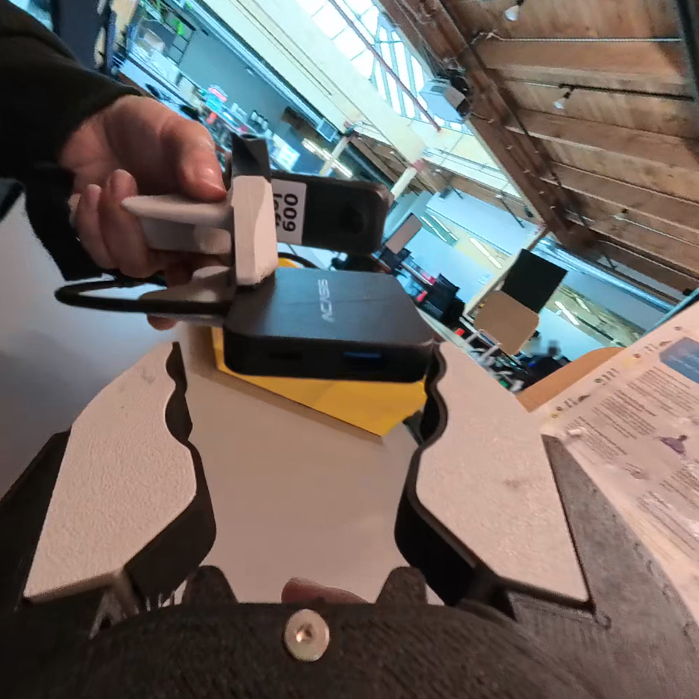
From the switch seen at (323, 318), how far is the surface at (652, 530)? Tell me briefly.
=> About 0.470 m apart.
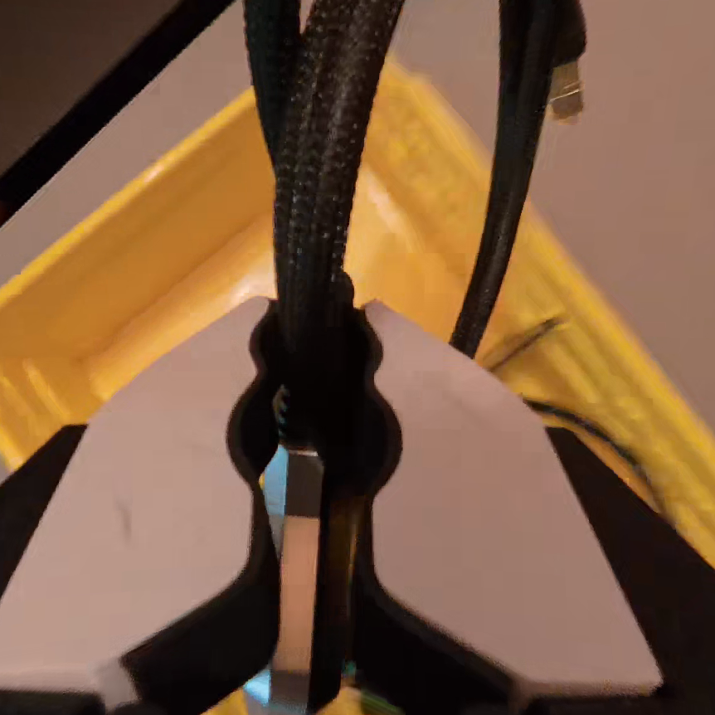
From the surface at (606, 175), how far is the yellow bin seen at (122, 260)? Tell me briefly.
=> About 0.250 m apart.
